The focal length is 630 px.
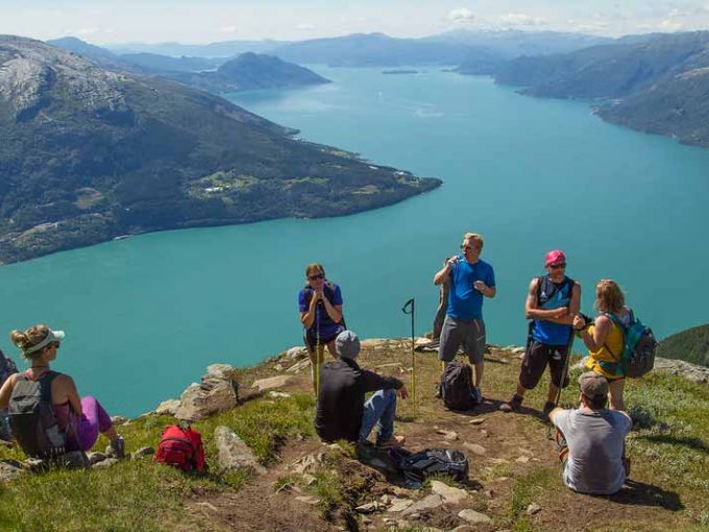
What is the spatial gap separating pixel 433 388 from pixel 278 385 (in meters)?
3.70

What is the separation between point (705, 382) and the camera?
1636 cm

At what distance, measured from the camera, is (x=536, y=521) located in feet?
25.5

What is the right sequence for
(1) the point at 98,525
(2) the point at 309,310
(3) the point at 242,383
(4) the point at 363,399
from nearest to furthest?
(1) the point at 98,525 → (4) the point at 363,399 → (2) the point at 309,310 → (3) the point at 242,383

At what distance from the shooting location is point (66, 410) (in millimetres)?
7811

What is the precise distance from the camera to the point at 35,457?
780 centimetres

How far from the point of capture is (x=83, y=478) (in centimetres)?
721

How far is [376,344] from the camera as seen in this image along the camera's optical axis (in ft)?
62.9

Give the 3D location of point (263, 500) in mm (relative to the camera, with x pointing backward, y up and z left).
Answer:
(-7646, -2828, 1101)

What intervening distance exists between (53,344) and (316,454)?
368 cm

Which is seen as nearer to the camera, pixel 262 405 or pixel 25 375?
pixel 25 375

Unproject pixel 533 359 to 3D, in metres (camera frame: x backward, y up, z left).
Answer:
(-11.14, -1.64, -3.13)

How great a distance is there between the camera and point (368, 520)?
7571mm

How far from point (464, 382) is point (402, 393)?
3185 millimetres

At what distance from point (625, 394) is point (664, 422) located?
1.76 meters

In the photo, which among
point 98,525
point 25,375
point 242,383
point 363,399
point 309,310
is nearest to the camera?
point 98,525

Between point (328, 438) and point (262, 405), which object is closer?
point (328, 438)

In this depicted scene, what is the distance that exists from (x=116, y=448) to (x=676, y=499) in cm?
749

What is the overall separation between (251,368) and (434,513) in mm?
11584

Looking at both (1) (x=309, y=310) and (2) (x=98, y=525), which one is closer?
(2) (x=98, y=525)

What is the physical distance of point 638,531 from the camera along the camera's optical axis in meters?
7.33

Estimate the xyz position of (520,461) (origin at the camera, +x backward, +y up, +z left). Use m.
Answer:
(-9.69, -2.98, -2.54)

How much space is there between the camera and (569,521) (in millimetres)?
7703
